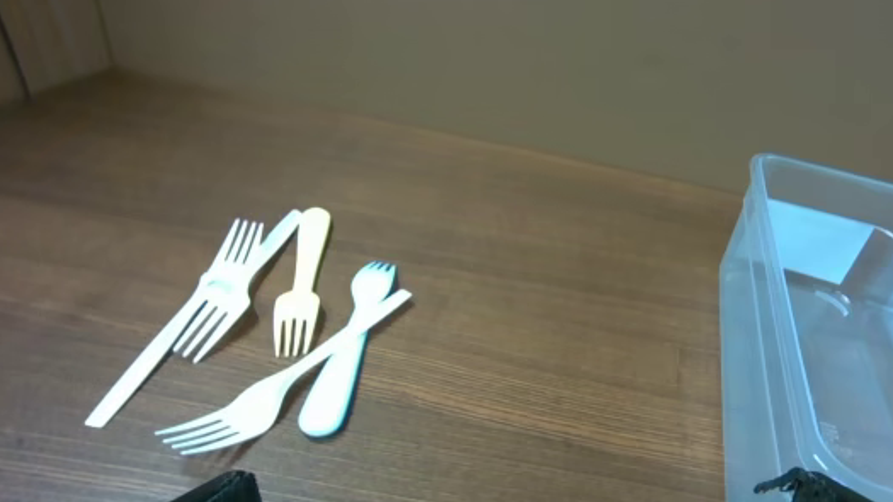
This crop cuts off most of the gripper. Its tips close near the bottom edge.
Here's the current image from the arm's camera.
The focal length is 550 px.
Forward distance along the approach axis, fingertips to the container at (885, 351) in cm?
=> around 28.5 cm
Still short of the fork at (242, 421) after the jaws advance 30 cm straight ahead?
=> no
